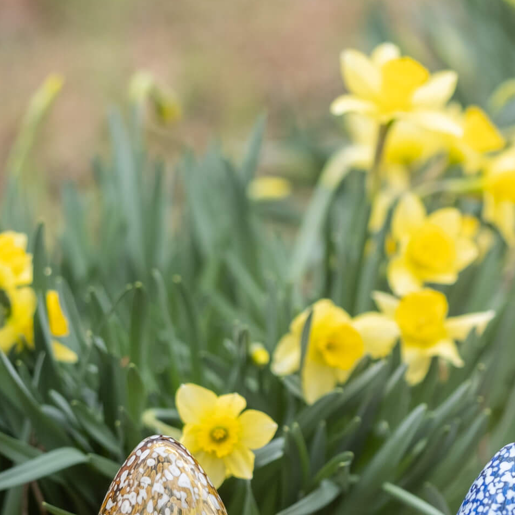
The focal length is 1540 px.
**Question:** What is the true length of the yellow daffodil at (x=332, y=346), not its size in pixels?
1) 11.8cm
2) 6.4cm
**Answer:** 2) 6.4cm

